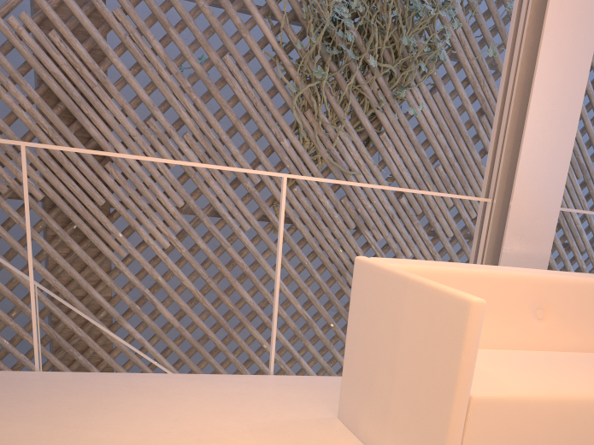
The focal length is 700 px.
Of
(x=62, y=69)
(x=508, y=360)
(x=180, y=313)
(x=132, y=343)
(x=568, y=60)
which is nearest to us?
(x=508, y=360)

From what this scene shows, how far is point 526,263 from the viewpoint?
1.91m

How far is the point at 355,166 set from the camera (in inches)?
136

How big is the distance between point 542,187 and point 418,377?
2.99 ft

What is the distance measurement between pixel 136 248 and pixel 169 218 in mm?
195

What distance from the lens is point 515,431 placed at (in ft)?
3.54

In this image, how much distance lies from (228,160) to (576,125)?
164 cm

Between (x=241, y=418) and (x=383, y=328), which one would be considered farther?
(x=241, y=418)

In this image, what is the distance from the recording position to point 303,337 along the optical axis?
3.43m

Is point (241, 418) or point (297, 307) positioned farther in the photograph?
point (297, 307)

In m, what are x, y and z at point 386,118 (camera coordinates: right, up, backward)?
(0.41, 0.43, -3.50)

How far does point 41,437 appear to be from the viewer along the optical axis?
1.26m

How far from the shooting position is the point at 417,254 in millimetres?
3625

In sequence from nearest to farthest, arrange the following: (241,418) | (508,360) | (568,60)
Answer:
(508,360) < (241,418) < (568,60)

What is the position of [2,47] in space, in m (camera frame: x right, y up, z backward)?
(-1.03, 0.56, -2.96)

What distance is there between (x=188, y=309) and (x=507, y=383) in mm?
2242

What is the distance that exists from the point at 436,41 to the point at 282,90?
0.76 meters

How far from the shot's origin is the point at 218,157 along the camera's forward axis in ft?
10.5

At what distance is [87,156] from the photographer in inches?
119

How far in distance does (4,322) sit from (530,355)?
7.44ft

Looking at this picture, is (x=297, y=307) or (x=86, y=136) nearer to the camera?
(x=86, y=136)

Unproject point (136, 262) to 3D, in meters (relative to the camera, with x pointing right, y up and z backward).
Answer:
(-0.98, -0.25, -4.60)

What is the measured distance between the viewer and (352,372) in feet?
4.79
